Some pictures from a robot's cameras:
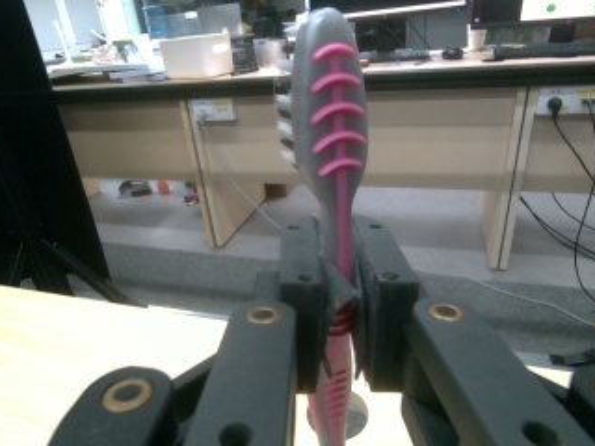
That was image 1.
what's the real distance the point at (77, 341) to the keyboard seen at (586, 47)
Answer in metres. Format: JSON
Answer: {"result_m": 1.49}
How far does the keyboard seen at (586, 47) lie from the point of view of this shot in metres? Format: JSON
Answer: {"result_m": 1.20}
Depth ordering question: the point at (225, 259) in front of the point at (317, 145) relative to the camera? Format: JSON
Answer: {"result": false}
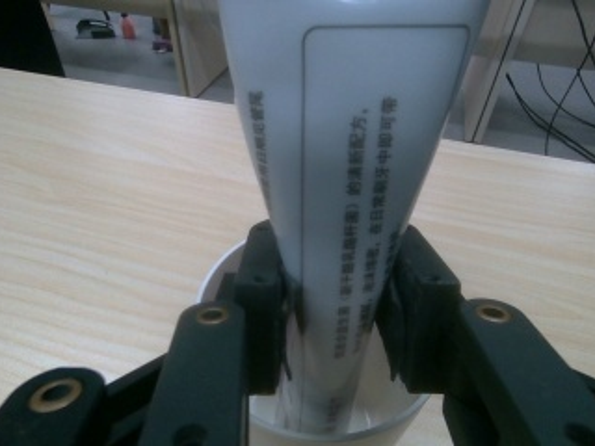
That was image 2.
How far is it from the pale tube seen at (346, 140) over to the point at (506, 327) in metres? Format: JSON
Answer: {"result_m": 0.04}
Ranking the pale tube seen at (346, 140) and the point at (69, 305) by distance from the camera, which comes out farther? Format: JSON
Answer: {"result": "point at (69, 305)"}
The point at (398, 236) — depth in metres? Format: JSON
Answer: {"result_m": 0.07}
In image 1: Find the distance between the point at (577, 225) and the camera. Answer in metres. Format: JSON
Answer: {"result_m": 1.75}
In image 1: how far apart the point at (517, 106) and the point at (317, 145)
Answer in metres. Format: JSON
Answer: {"result_m": 1.42}
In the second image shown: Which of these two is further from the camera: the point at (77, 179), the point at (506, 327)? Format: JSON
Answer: {"result": "point at (77, 179)"}
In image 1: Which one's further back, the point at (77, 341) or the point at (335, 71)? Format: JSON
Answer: {"result": "point at (77, 341)"}
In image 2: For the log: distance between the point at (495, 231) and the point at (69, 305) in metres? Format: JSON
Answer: {"result_m": 0.28}
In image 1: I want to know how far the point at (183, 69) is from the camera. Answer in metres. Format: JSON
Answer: {"result_m": 1.47}
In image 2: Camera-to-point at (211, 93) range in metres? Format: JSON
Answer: {"result_m": 1.75}
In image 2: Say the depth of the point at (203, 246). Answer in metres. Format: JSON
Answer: {"result_m": 0.27}
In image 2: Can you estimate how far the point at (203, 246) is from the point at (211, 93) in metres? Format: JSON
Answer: {"result_m": 1.62}
